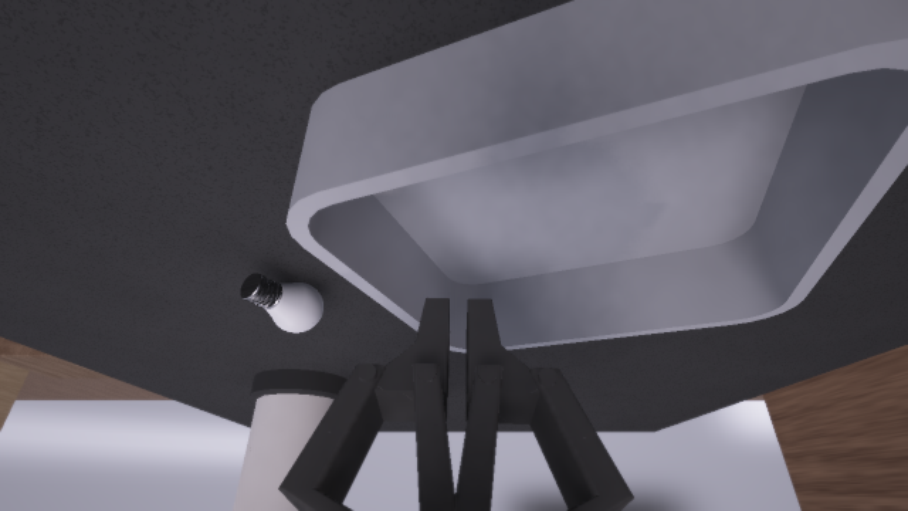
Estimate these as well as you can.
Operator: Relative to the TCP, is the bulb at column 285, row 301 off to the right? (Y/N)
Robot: N.
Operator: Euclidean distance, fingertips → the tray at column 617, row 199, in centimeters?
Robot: I estimate 7.8 centimeters.
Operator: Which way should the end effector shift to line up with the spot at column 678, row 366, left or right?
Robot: Should be right.
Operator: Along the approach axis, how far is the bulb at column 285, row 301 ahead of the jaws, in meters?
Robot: About 0.049 meters along the axis.
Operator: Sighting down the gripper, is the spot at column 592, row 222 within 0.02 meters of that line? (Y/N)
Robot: N.
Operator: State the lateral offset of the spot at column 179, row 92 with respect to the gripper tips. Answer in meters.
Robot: 0.081 meters left or so.
